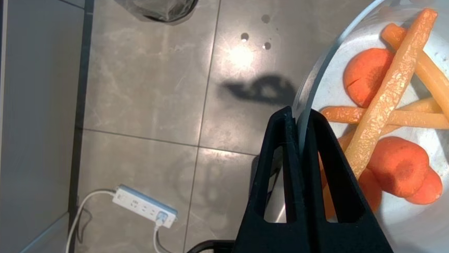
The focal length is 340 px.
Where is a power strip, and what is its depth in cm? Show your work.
Pixel: (130, 198)
Endpoints: (116, 192), (174, 220)
Apparent span = √((174 − 116)² + (220 − 192)²) = 64 px
Real span ≈ 20.8 cm
Distance from the camera = focal length × real span / apparent span = 340 × 20.8 / 64 = 110.5 cm
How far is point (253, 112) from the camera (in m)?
1.103
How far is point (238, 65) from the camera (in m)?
1.071
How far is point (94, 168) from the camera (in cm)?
109.5
